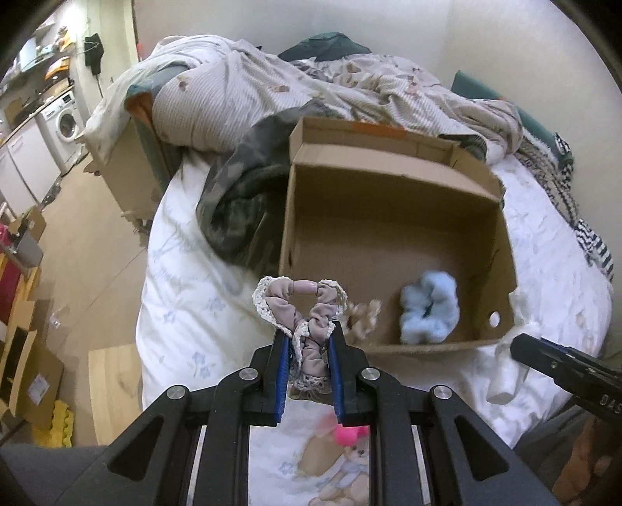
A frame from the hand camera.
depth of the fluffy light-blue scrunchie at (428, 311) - 27.0 cm
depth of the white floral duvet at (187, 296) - 29.0 cm
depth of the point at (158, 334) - 25.7 cm
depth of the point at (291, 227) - 25.2 cm
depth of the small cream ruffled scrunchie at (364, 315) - 26.9 cm
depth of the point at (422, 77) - 92.8 cm
